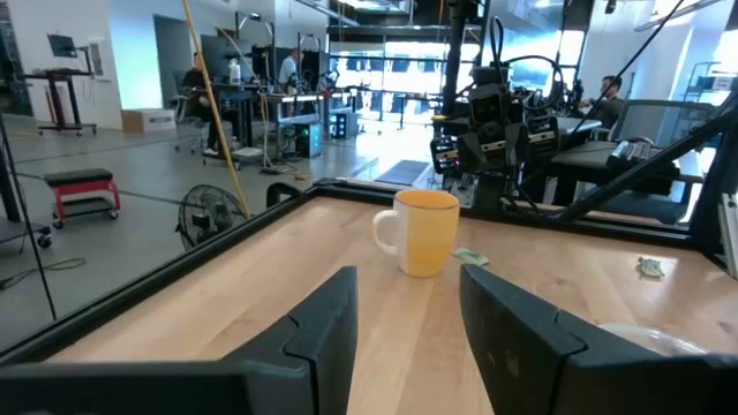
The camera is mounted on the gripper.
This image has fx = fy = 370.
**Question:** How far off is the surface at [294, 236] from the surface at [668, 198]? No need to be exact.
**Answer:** About 101cm

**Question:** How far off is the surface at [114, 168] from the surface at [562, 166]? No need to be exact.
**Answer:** About 490cm

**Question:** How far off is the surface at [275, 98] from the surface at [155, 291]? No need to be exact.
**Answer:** About 436cm

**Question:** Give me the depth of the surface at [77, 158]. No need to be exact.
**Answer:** About 445cm

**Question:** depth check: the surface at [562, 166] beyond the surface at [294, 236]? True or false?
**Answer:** True

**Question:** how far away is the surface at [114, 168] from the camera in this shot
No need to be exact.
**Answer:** About 437cm

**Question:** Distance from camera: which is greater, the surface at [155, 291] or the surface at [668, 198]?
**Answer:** The surface at [668, 198]

